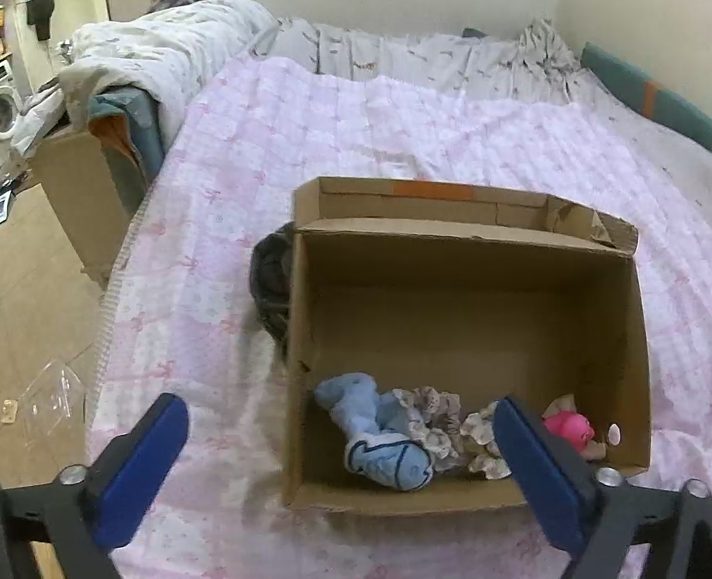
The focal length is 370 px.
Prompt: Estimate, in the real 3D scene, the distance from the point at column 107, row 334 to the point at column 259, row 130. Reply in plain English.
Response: A straight line from the point at column 107, row 334 to the point at column 259, row 130 would be 40 centimeters long.

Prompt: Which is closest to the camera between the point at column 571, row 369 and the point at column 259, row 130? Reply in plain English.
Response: Between the point at column 571, row 369 and the point at column 259, row 130, the one that comes first in depth is the point at column 571, row 369.

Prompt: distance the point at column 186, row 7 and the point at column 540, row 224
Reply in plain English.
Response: distance from the point at column 186, row 7 to the point at column 540, row 224 is roughly 109 centimeters

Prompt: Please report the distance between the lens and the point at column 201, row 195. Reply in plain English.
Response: Judging by eye, the point at column 201, row 195 is 45 centimeters from the camera.

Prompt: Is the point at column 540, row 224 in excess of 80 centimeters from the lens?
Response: No

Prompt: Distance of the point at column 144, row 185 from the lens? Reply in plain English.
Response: In camera coordinates, the point at column 144, row 185 has a depth of 47 centimeters.

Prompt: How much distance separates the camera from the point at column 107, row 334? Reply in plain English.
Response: The range from the camera to the point at column 107, row 334 is 36 centimeters.

